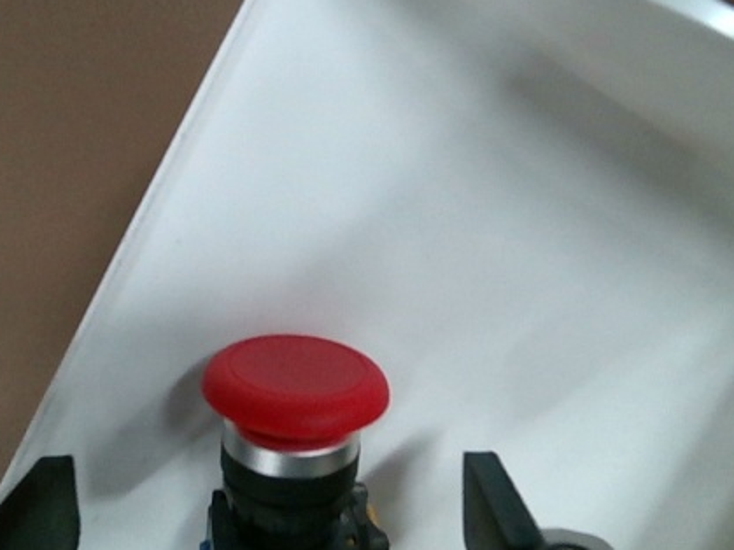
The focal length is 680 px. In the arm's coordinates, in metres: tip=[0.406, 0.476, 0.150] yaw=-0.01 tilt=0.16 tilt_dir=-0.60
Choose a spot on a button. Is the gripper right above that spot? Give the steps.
Button: pixel (295, 472)
Where the gripper would land: (269, 466)
Error right in the image ≈ 0.004 m
Error up in the image ≈ 0.011 m
Image right, in the arm's axes = (cos(yaw), sin(yaw)) = (cos(-0.01), sin(-0.01)) = (1.000, -0.010)
Image up, in the arm's axes = (-sin(yaw), cos(yaw)) = (0.010, 1.000)
Move = error right × image right + error up × image up = 0.004 × (1.000, -0.010) + 0.011 × (0.010, 1.000) = (0.004, 0.011) m
Target = tip + move = (0.406, 0.476) + (0.004, 0.011) = (0.410, 0.487) m
Length of the move = √(0.004² + 0.011²) = 0.012 m
Lined up (within 0.02 m)? 0.012 < 0.02, so yes
